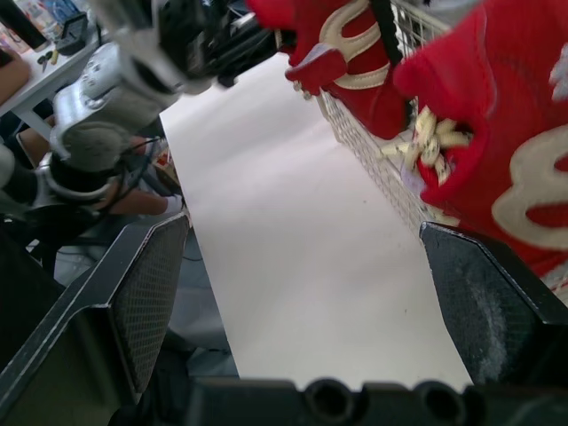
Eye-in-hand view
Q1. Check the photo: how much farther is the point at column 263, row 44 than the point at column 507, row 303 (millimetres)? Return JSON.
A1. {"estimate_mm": 164}

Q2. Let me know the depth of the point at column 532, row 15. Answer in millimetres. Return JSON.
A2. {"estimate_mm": 101}

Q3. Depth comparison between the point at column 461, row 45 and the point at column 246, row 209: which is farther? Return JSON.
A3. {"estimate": "point at column 246, row 209"}

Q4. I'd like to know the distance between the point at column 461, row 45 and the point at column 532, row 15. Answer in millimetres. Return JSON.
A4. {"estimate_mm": 19}

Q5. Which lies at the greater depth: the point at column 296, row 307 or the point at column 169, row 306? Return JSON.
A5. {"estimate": "point at column 296, row 307"}

